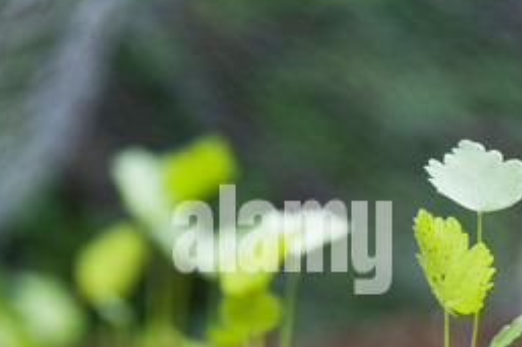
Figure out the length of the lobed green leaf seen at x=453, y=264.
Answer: 2 cm.
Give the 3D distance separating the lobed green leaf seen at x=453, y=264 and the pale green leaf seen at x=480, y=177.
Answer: 2 cm.
